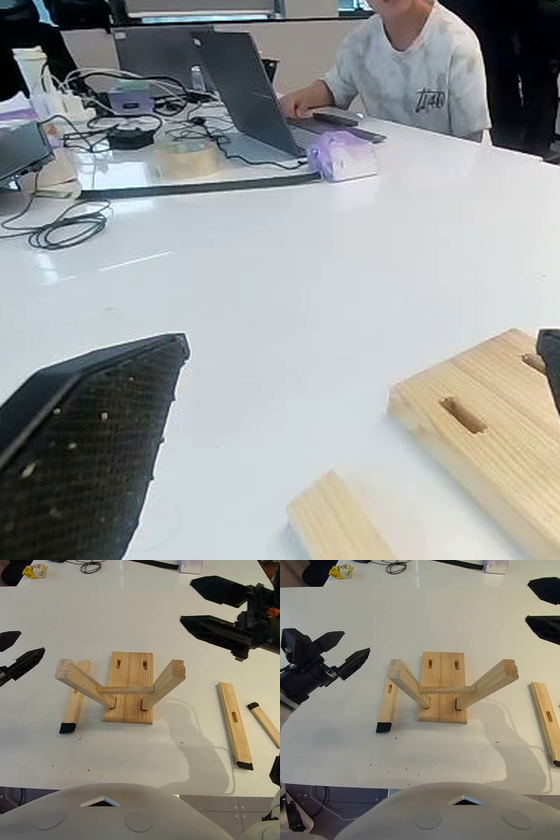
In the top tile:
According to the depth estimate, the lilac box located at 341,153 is 30 inches from the camera.
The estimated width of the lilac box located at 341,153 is 3 inches.
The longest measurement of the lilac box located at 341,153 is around 5 inches.
